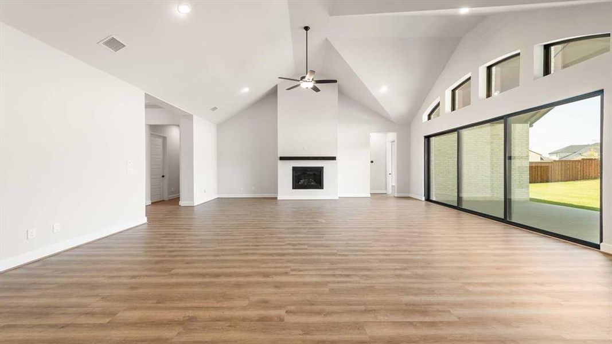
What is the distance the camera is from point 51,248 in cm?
333

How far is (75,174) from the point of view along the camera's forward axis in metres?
3.72

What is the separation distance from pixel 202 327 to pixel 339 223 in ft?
11.8

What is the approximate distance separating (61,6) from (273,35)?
352 cm

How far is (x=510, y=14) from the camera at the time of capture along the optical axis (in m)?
4.85

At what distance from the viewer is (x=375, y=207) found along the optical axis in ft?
23.4

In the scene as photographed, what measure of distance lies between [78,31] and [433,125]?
8.04 meters

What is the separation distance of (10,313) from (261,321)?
1889 mm

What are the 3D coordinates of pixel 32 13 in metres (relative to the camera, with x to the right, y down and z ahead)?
(-2.97, -1.73, 2.86)

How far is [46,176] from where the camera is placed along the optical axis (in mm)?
3275

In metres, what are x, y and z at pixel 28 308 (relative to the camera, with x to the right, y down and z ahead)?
(-2.15, 1.06, 2.04)

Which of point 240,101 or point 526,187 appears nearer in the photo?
point 526,187

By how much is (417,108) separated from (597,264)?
6659 millimetres

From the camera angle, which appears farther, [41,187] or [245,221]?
[245,221]

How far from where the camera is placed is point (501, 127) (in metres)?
5.21

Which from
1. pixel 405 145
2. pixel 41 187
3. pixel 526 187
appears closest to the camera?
pixel 41 187

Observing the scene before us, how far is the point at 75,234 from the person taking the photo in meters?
3.71

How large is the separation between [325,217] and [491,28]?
5.16 meters

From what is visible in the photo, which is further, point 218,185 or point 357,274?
point 218,185

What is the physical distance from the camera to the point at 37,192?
3154mm

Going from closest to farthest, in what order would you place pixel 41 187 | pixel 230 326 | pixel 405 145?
pixel 230 326 → pixel 41 187 → pixel 405 145

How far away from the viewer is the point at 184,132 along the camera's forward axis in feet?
25.2

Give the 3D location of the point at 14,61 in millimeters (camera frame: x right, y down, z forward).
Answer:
(-3256, -1240, 2934)
